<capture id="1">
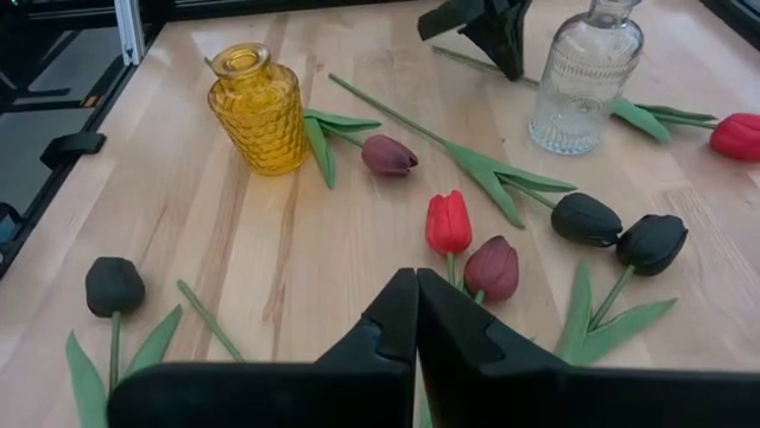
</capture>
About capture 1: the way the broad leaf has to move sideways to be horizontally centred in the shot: right.
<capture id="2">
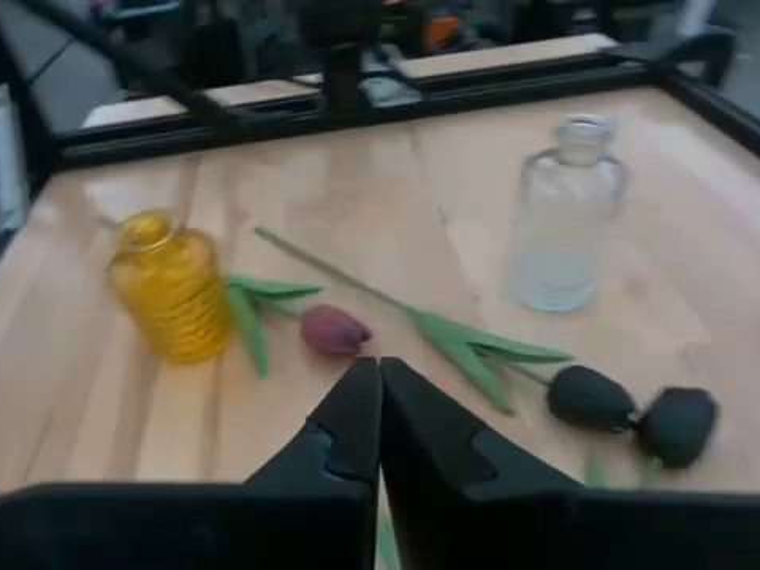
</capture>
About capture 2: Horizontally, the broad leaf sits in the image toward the left.
